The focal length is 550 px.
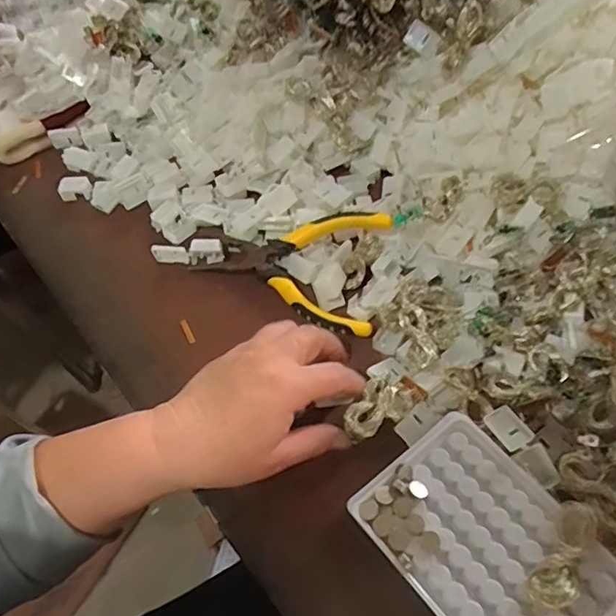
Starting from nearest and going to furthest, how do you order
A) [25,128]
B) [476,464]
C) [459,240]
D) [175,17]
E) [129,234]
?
1. [476,464]
2. [459,240]
3. [129,234]
4. [25,128]
5. [175,17]

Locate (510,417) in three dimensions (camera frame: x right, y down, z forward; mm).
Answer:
(130, 71, 351)

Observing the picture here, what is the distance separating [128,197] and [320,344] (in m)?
0.240

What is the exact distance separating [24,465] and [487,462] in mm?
268

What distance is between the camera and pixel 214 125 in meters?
0.511

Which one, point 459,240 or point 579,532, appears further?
point 459,240

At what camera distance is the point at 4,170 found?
0.516 metres

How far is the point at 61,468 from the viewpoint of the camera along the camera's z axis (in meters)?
0.306

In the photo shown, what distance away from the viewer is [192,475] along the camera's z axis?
0.303 metres

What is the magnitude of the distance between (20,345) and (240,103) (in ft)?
3.500

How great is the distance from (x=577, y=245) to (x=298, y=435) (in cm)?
24.9

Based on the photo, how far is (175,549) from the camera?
100.4cm

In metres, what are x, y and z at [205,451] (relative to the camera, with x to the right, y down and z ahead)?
(-0.056, 0.079, 0.300)

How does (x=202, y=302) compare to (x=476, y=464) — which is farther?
(x=202, y=302)

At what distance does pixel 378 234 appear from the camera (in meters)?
0.432

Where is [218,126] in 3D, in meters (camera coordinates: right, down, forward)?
(-0.082, -0.167, 0.510)

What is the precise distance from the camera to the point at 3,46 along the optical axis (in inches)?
23.53

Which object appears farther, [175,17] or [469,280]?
[175,17]

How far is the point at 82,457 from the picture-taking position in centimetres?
31.0

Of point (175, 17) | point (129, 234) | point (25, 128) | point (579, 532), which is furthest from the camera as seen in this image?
point (175, 17)

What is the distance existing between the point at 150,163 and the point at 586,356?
38.9 cm

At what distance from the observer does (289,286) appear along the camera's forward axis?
420 mm

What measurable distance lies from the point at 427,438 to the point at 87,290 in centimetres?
28.8
